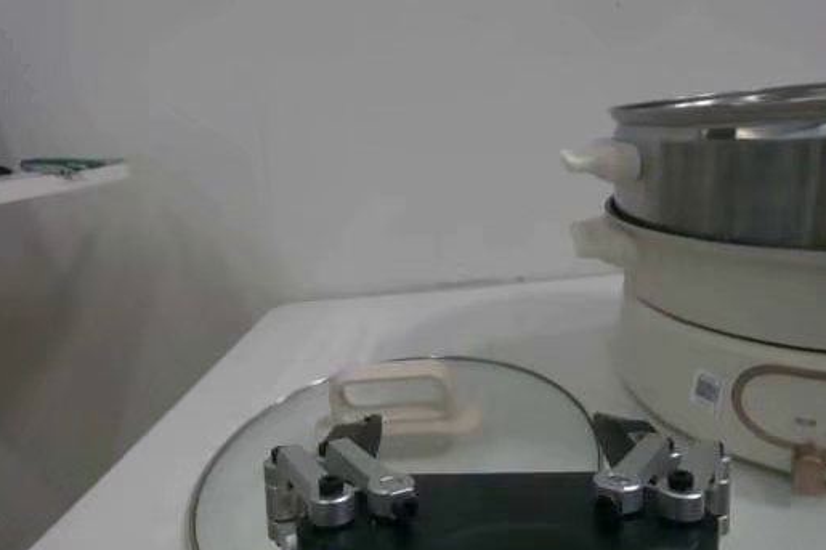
### How wide must the gripper open to fit around the cream plastic handle near <430, 411>? [m] A rough figure will do. Use a full sentence.
Measured across, the cream plastic handle near <430, 411> comes to 0.04 meters.

### Can u tell how long the cream plastic handle near <430, 411> is
[m] A rough figure will do. Use a full sentence.
Along its longest axis, the cream plastic handle near <430, 411> measures 0.09 meters.

### Could you estimate how far the cream plastic handle near <430, 411> is from the camera? [m] A rough figure will do. Use a full sentence.
Relative to the camera, the cream plastic handle near <430, 411> sits at a depth of 0.37 meters.

